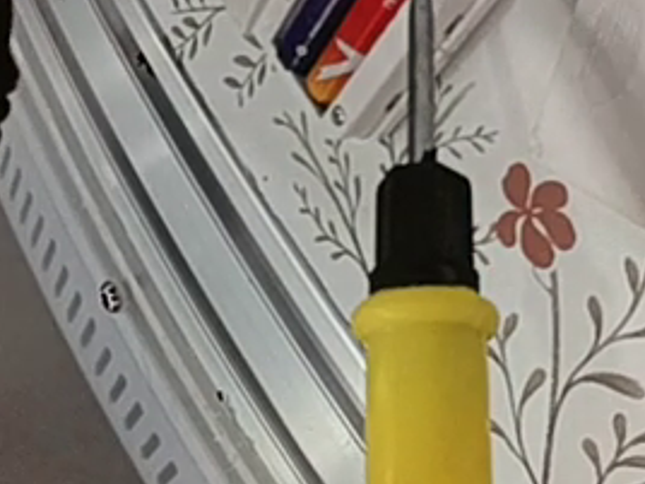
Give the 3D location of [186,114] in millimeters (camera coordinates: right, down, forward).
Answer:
(-37, -34, 219)

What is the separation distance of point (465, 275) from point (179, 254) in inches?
5.82

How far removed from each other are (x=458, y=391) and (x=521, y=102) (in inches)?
2.86

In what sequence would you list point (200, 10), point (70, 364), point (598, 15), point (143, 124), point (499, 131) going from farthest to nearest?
point (70, 364) > point (143, 124) > point (200, 10) > point (499, 131) > point (598, 15)

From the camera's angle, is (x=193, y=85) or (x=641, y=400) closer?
(x=641, y=400)

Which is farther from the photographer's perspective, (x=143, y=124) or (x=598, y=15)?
(x=143, y=124)

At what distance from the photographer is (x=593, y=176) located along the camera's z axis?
5.33 inches

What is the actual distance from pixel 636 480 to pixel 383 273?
0.081 meters

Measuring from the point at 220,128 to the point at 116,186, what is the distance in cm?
5.8

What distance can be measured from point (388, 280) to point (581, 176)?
0.054 meters

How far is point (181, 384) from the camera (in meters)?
0.244

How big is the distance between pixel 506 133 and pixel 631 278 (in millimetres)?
36

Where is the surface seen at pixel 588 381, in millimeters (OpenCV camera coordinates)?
(50, 28, 151)

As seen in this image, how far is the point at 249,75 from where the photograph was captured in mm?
198

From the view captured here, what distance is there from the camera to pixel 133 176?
0.245m

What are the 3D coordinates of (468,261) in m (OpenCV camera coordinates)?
(0.018, 0.002, 0.102)

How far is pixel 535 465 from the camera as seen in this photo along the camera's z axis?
16.4cm

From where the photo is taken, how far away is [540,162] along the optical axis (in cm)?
14.7

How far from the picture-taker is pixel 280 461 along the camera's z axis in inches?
8.82

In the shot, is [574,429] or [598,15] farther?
[574,429]

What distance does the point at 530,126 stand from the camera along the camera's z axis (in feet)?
0.484

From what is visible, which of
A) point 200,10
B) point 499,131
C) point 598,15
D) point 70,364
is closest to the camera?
point 598,15

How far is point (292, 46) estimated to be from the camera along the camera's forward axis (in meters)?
0.165
